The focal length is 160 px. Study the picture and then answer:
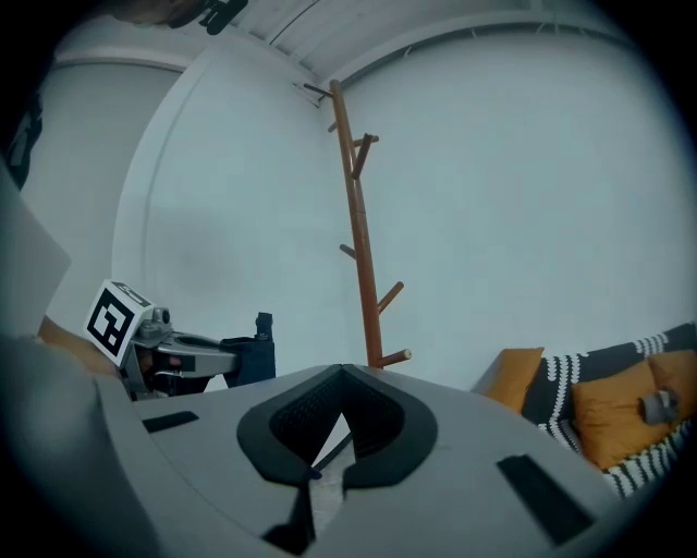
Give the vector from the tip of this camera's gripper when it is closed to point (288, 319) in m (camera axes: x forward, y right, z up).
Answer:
(0.417, -0.203, -0.082)

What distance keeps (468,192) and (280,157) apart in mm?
721

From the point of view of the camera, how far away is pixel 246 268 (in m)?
0.446

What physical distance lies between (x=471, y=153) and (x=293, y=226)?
719 mm

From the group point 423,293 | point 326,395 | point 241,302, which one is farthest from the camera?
point 423,293

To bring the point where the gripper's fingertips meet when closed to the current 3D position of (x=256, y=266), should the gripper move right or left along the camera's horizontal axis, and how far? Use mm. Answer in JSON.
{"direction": "left", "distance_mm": 284}

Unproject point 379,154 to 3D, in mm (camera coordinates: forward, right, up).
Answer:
(617, 127, 551)

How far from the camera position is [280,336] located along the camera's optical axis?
49.7 centimetres

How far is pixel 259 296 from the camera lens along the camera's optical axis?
1.531ft

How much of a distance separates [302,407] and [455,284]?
2.015 feet

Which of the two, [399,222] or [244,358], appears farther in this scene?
[399,222]

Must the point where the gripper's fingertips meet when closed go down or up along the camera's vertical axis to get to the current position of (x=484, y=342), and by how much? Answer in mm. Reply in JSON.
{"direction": "down", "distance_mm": 178}

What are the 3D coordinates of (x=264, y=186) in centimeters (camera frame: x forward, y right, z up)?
(49.1, -30.2, 32.3)

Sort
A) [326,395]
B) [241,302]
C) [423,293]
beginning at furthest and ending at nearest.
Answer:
[423,293] → [241,302] → [326,395]

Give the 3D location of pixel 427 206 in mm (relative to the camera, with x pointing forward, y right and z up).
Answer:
(552, 286, 272)

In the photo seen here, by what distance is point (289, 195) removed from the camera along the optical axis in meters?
0.559

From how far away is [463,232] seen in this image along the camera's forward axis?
50.1 cm

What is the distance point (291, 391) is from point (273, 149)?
0.771 m

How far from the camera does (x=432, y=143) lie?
50.5cm

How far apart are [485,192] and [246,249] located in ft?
2.667

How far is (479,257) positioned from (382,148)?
1.965 feet

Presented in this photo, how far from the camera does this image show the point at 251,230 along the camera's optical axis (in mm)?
461

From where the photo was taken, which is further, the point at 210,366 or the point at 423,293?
the point at 423,293

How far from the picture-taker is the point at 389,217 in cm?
63.2

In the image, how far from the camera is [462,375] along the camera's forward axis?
0.526 metres

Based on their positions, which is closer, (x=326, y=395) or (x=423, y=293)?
(x=326, y=395)

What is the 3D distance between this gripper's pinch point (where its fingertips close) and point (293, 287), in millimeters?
483
